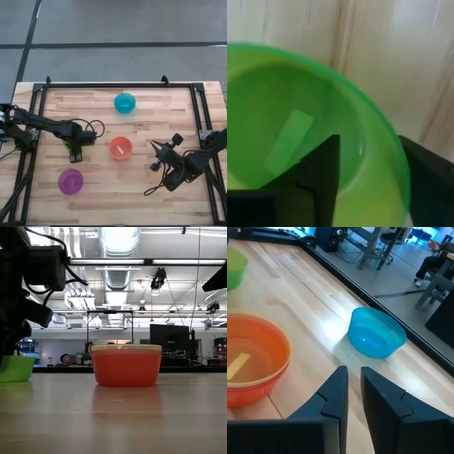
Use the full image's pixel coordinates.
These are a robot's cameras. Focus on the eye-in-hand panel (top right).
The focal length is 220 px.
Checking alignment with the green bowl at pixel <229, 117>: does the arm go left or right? left
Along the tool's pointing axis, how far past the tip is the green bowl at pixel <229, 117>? 0.029 m
